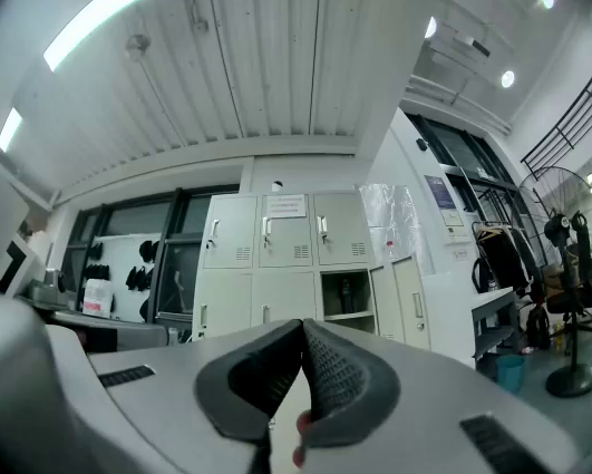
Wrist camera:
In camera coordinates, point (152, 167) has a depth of 1.620 m.
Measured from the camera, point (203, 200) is 1.895 m away.
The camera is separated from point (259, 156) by 1.718 m.
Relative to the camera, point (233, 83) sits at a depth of 1.148 m.
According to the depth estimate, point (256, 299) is 0.740 m from the camera.
